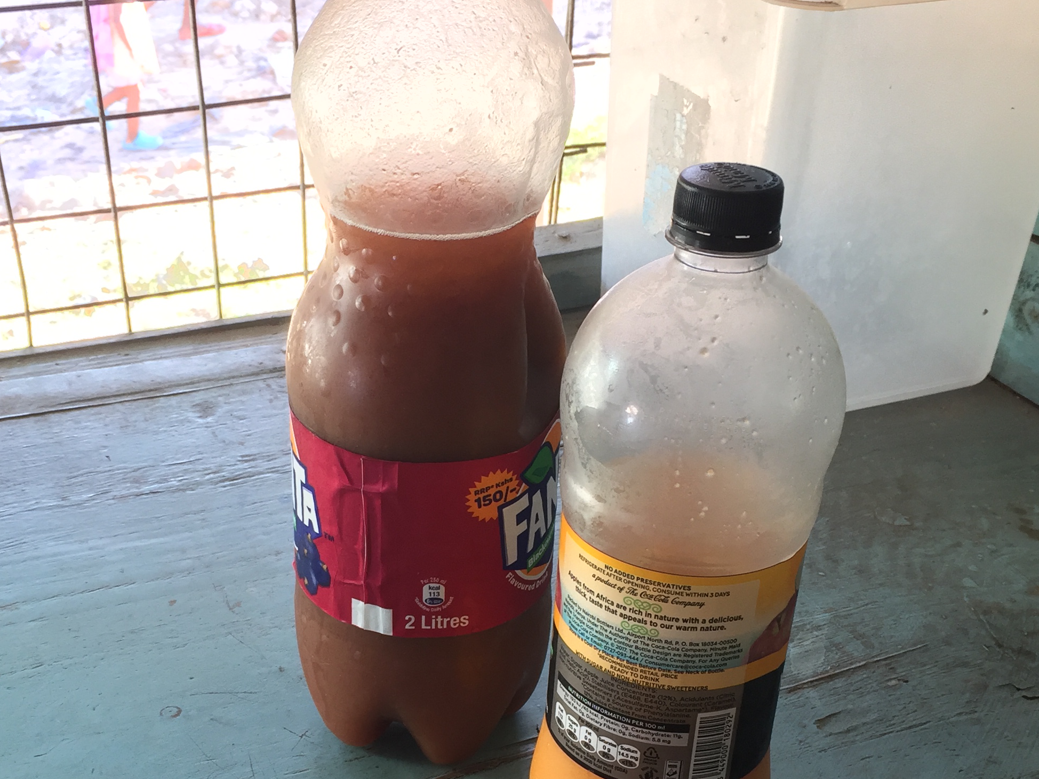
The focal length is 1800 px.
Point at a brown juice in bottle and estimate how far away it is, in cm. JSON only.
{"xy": [423, 406], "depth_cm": 61.5}
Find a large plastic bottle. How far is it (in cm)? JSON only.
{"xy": [426, 329], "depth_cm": 61.3}
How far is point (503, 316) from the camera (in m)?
0.623
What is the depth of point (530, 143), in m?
0.636
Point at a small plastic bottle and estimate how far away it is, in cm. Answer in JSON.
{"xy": [682, 560], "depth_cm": 57.7}
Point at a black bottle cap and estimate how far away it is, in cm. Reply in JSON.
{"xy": [728, 209], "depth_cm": 51.2}
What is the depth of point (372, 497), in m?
0.624
